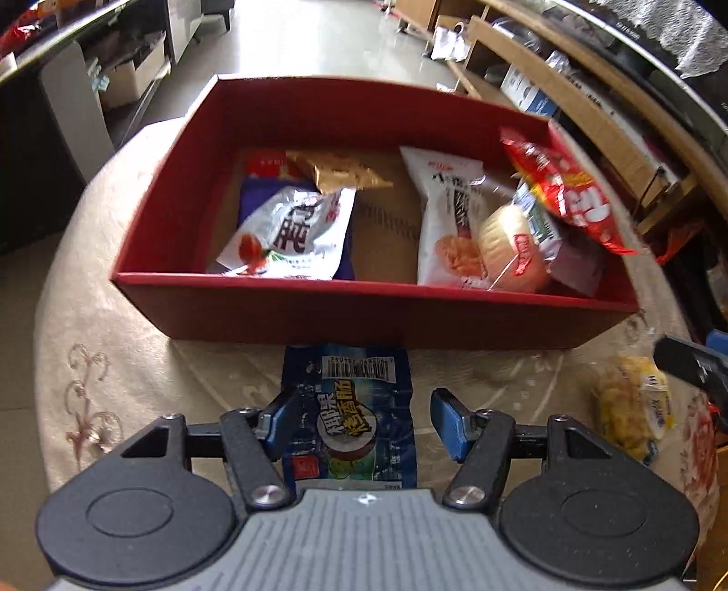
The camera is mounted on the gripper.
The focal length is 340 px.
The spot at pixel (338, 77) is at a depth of 0.20 meters.
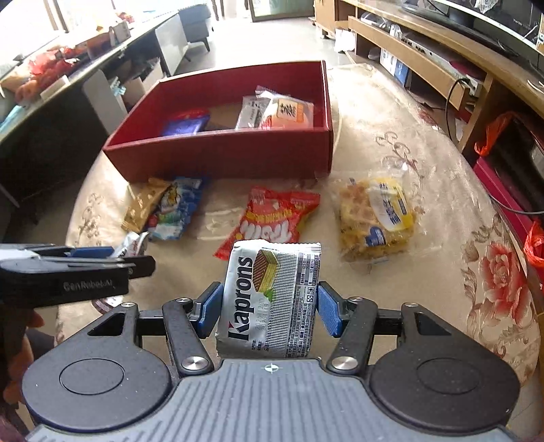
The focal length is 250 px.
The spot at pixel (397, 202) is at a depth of 0.20 meters.
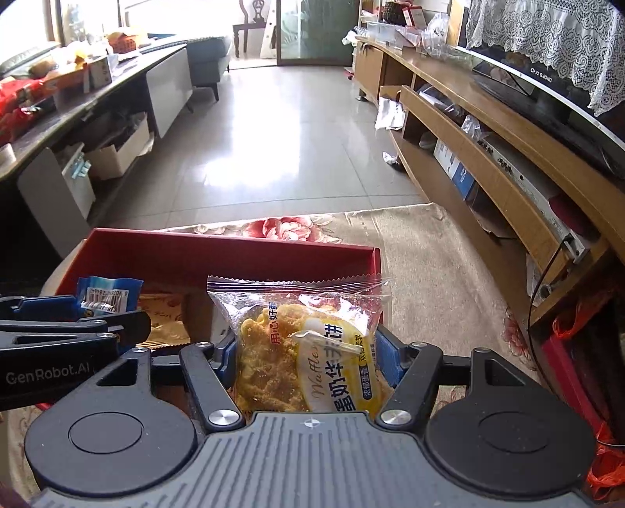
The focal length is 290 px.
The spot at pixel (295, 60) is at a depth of 2.02 meters.
